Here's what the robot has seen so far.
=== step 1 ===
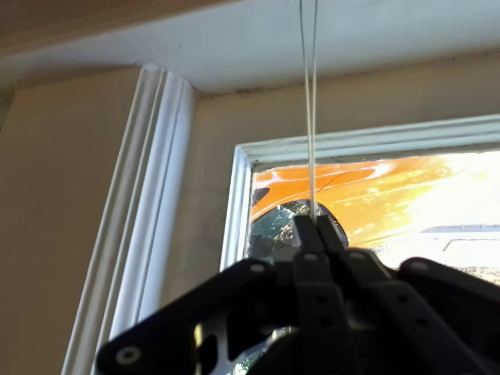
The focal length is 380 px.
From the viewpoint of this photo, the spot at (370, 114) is 10.4in away.
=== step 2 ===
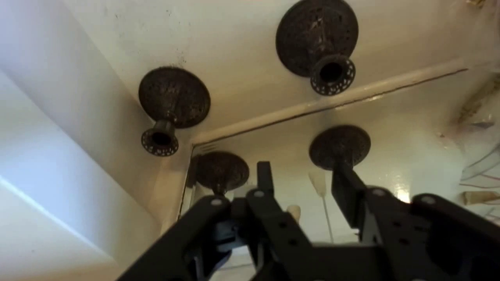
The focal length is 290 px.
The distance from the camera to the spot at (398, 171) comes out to 18.4in.
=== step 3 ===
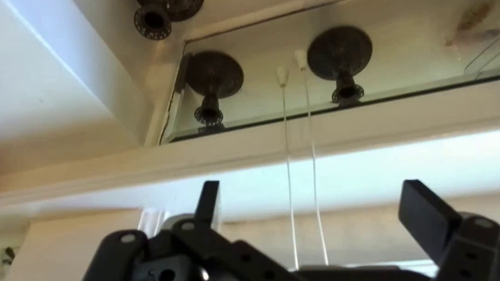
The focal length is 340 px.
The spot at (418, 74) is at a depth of 20.1in.
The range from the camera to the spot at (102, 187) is 11.2in.
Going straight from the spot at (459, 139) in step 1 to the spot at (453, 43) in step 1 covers 2.4in.
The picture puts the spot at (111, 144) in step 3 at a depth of 13.5in.
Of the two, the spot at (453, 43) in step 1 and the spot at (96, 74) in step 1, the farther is the spot at (96, 74) in step 1.
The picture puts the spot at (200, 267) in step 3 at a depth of 3.9in.
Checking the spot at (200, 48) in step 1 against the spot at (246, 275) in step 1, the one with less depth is the spot at (246, 275) in step 1.
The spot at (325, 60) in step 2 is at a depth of 10.3in.
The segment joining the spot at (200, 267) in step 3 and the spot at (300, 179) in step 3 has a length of 6.4in.
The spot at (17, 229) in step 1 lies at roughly 10.4in from the camera.
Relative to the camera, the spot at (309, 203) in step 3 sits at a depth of 11.1in.
